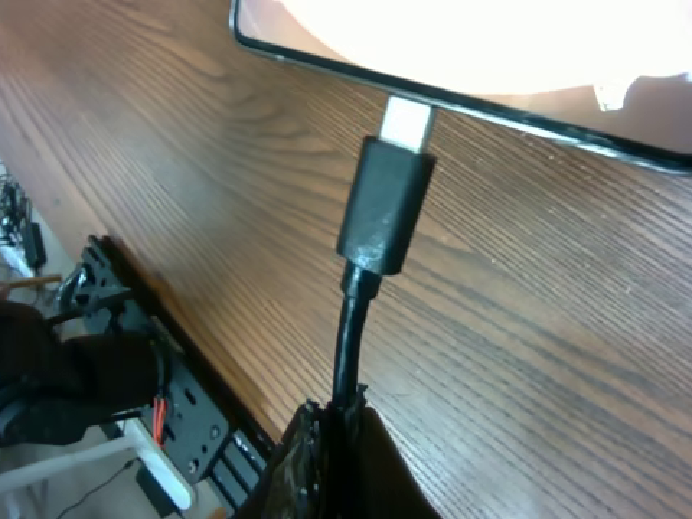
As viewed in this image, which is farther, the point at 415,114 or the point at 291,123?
the point at 291,123

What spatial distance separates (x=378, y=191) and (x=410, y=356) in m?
0.228

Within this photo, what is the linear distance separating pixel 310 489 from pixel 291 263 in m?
0.285

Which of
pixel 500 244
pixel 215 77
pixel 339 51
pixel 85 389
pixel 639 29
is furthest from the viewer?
pixel 215 77

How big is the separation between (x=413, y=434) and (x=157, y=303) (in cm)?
25.7

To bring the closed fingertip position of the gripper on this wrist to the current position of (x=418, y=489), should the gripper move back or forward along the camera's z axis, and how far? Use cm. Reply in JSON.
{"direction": "back", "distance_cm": 3.3}

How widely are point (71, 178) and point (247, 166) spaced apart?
265 mm

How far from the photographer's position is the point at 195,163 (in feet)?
1.316

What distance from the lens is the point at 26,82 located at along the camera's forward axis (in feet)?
1.869

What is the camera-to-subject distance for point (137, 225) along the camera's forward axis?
1.456 feet

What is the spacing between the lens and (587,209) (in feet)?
0.794

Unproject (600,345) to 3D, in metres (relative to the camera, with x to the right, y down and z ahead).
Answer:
(0.130, 0.044, 0.238)

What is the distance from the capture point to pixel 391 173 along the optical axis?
79 millimetres

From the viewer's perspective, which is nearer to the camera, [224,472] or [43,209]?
[224,472]

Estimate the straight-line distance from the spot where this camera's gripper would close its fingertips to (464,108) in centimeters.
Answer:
6.6

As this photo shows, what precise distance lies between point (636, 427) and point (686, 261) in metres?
0.085

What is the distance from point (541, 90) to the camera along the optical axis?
0.055 metres

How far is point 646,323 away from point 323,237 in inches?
7.81

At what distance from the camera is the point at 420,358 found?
29.0 cm

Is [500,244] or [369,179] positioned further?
[500,244]

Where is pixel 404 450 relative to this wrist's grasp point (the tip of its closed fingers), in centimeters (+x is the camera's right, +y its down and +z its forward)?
(3.6, 8.6, 20.0)

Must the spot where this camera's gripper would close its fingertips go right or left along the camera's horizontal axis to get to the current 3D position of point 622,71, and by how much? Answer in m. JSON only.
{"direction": "right", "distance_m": 0.029}

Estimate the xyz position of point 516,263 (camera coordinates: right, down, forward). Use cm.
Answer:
(9.5, 0.2, 26.0)

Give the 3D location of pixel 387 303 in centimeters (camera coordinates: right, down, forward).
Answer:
(2.7, 2.8, 30.3)

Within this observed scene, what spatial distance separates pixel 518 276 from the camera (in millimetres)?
260

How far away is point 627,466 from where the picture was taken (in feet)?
0.757

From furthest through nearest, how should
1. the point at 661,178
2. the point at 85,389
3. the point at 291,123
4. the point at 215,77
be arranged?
the point at 215,77, the point at 291,123, the point at 85,389, the point at 661,178
